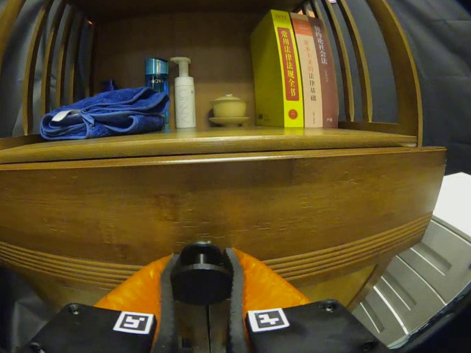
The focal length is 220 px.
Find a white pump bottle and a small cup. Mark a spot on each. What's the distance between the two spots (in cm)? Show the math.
White pump bottle: at (184, 83), depth ≈ 47.7 cm
Small cup: at (229, 107), depth ≈ 46.2 cm
Offset in the image plane ≈ 12.3 cm
Depth offset = 47.7 - 46.2 = 1.5 cm
Total distance = sqrt(offset in the image plane^2 + depth offset^2) = sqrt(12.3^2 + 1.5^2) = 12.4 cm
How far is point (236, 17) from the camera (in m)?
0.486
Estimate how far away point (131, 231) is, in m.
0.157
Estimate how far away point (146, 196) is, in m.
0.153
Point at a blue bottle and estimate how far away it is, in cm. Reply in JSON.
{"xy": [157, 64], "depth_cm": 44.4}
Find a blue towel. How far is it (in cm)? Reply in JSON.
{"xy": [123, 112], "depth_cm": 27.9}
